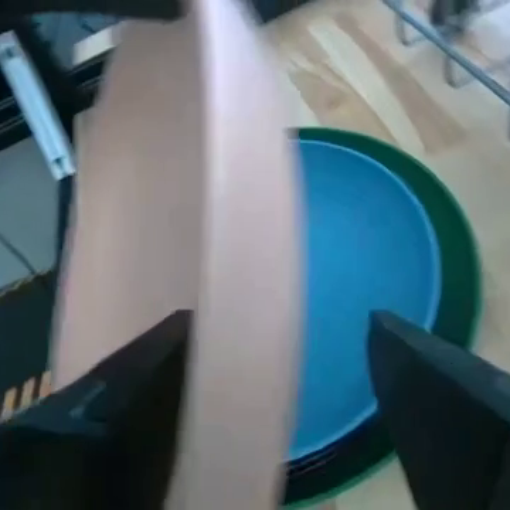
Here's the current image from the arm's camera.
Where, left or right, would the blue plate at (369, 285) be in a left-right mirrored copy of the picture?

left

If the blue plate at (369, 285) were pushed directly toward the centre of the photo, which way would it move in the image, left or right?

left

